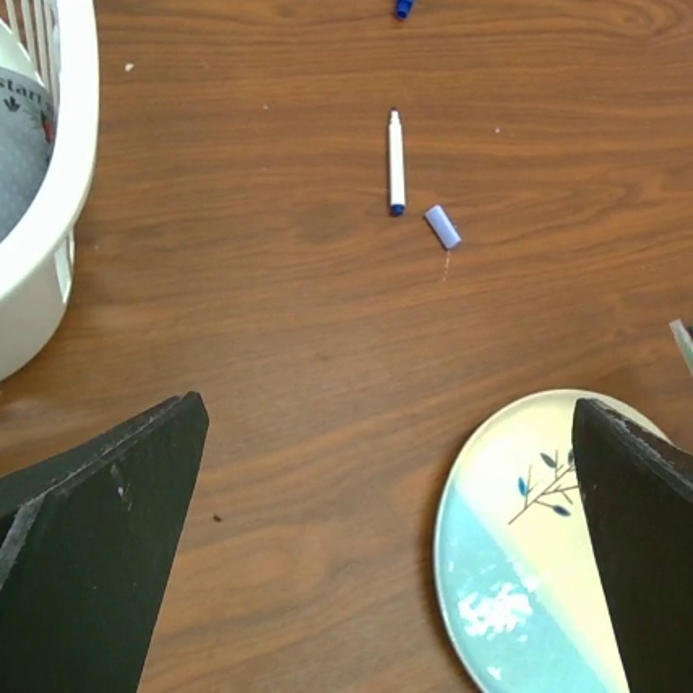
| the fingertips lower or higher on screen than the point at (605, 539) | Higher. |
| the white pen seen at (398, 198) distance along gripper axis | 265mm. |
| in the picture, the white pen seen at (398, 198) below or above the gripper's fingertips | Above. |
